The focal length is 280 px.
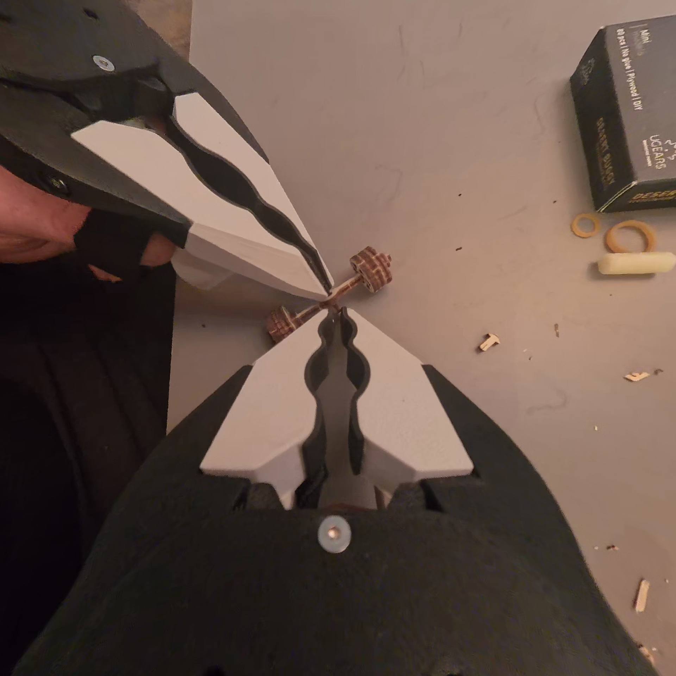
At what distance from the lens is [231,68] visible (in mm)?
209

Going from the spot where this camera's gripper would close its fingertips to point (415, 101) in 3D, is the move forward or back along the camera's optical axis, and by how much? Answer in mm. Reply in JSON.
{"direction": "forward", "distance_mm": 28}

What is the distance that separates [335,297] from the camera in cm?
14.9

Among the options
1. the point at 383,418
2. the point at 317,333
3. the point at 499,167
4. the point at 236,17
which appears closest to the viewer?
the point at 383,418

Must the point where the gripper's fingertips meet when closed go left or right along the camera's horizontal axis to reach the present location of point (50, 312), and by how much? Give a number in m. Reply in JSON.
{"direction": "left", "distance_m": 0.186}

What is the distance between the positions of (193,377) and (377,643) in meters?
0.152

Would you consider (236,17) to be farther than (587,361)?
Yes

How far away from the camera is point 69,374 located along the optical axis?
171mm

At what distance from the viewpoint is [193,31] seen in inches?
8.78

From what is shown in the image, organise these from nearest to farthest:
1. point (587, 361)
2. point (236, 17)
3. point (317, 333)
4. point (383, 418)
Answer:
point (383, 418)
point (317, 333)
point (587, 361)
point (236, 17)

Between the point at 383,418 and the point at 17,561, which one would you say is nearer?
the point at 383,418

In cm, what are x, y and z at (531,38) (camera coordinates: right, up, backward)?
(12.1, 18.7, -17.7)

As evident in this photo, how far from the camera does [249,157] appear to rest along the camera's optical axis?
0.424 feet

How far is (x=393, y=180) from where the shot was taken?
17.1 cm

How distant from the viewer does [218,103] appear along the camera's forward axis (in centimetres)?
13.0

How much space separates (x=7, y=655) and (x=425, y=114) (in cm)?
33.2

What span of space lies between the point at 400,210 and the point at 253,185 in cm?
8.5

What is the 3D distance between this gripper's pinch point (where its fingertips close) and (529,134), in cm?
15.1

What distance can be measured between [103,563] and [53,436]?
16.8 cm

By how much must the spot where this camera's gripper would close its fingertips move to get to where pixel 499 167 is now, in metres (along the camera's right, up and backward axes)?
(0.092, 0.083, -0.010)

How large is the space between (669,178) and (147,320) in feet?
0.900

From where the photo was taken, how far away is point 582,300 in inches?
5.54

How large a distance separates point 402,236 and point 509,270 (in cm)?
5.9

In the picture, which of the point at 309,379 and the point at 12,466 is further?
the point at 12,466

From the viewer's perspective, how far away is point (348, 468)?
140 mm

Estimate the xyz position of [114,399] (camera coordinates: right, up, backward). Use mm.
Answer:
(-130, -36, -166)

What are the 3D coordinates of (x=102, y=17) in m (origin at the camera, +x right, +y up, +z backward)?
(-0.087, 0.119, -0.105)
